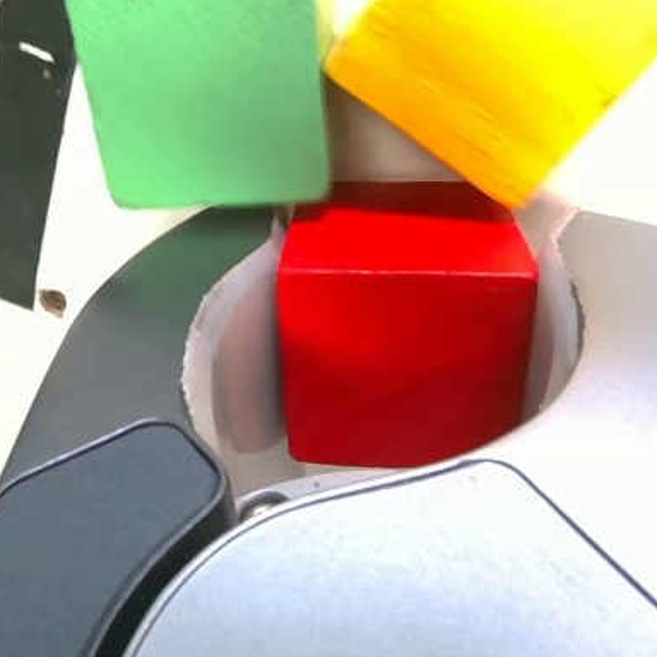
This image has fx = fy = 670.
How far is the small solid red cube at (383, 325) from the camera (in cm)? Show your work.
Actual size ≈ 3.9 cm
Edge pixels: (279, 325), (531, 325)
Apparent size = 531 − 279 = 252 px
Depth = focal length × actual size ÷ apparent size = 670 × 3.9 ÷ 252 = 10.4 cm
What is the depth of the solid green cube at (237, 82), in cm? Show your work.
Actual size ≈ 3.9 cm
Edge pixels: (88, 94), (320, 76)
Apparent size = √((320 − 88)² + (94 − 76)²) = 233 px
Depth = focal length × actual size ÷ apparent size = 670 × 3.9 ÷ 233 = 11.2 cm
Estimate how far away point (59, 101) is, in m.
0.156
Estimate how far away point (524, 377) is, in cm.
10.6
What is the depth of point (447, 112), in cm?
10.6
